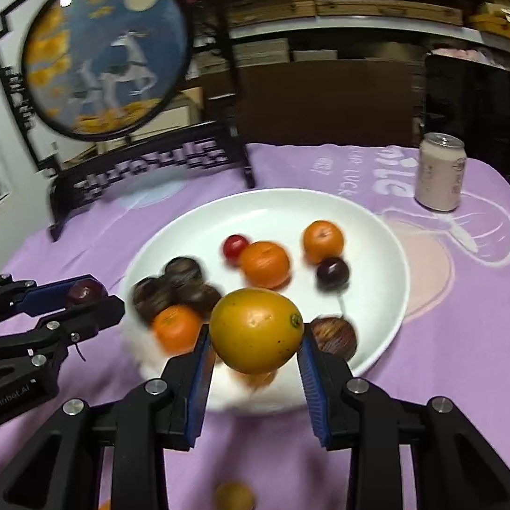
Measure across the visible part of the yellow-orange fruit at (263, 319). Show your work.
Real span ≈ 3.4 cm
Edge pixels: (223, 361), (286, 297)
Apparent span = sqrt((286 - 223)^2 + (361 - 297)^2) = 90 px
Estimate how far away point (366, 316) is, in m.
0.211
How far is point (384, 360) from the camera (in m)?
0.189
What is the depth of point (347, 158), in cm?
45.4
